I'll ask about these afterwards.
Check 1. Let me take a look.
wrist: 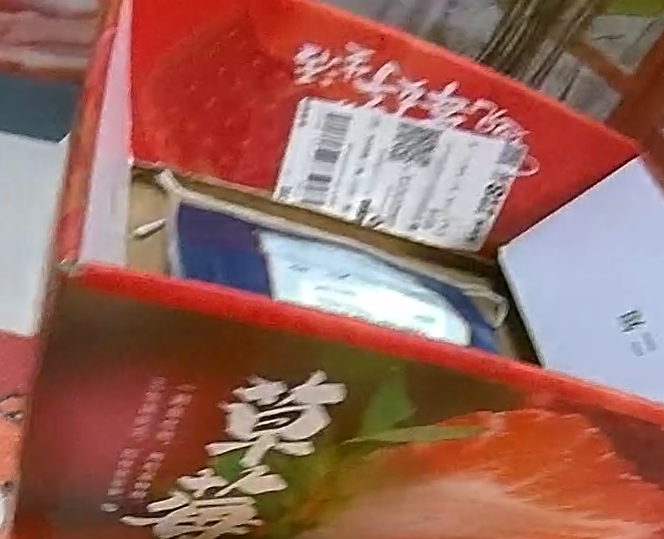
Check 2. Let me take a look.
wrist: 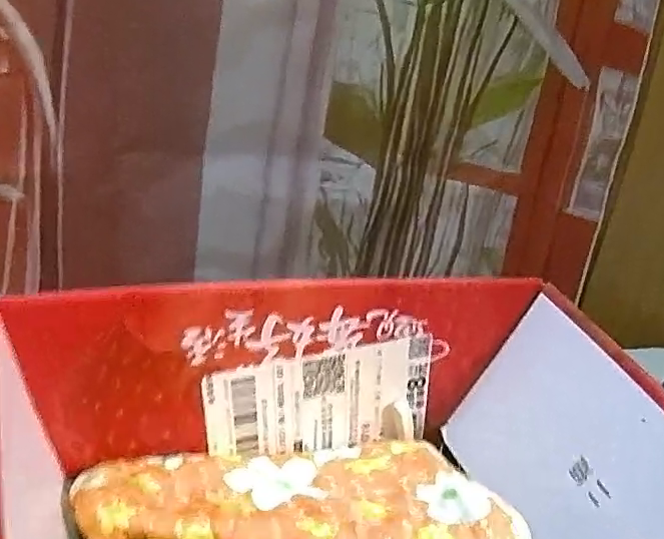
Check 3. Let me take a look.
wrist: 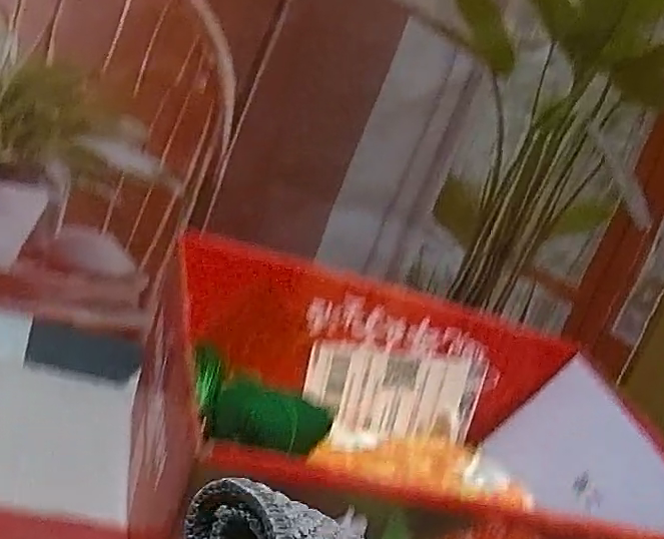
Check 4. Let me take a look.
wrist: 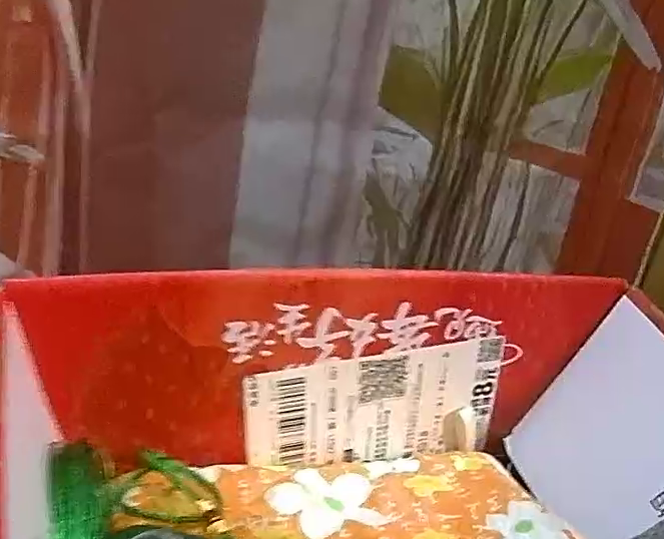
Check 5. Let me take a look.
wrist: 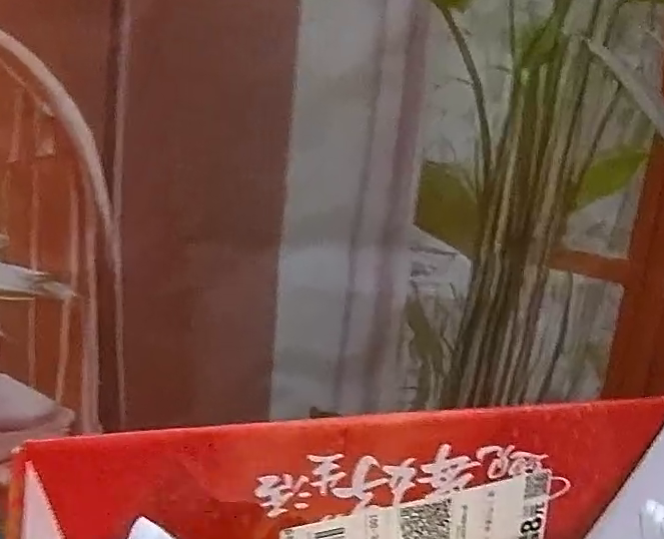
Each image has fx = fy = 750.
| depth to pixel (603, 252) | 57.0 centimeters |
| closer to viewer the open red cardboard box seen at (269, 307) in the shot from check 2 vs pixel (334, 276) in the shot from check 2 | The open red cardboard box seen at (269, 307) in the shot from check 2 |
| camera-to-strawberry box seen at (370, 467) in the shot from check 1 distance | 20.6 centimeters |
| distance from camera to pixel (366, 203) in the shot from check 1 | 41.9 centimeters |
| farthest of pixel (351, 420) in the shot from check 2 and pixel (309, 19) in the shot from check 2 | Pixel (309, 19) in the shot from check 2 |
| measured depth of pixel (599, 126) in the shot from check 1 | 41.0 centimeters |
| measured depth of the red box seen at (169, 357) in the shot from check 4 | 30.7 centimeters |
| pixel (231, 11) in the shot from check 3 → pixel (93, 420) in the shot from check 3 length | 36.9 centimeters |
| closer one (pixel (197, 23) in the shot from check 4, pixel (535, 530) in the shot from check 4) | Pixel (535, 530) in the shot from check 4 |
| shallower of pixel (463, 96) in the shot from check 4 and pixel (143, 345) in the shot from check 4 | Pixel (143, 345) in the shot from check 4 |
